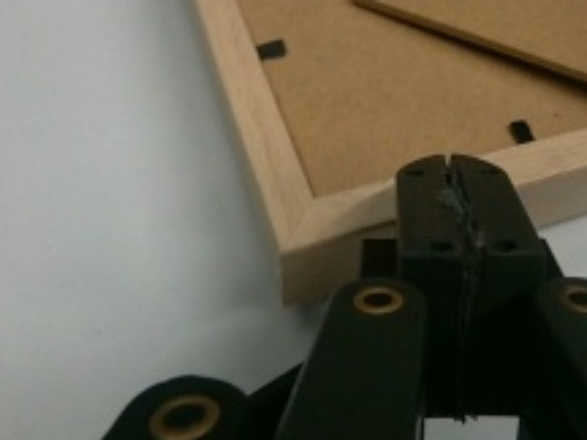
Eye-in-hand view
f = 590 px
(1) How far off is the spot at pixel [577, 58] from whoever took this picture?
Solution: 11.7 cm
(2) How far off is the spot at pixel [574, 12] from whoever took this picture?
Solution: 13.0 cm
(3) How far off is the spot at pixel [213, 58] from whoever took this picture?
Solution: 13.2 cm
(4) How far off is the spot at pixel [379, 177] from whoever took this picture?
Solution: 10.4 cm
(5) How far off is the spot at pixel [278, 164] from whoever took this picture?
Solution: 10.4 cm
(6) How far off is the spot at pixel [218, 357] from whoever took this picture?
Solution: 12.6 cm
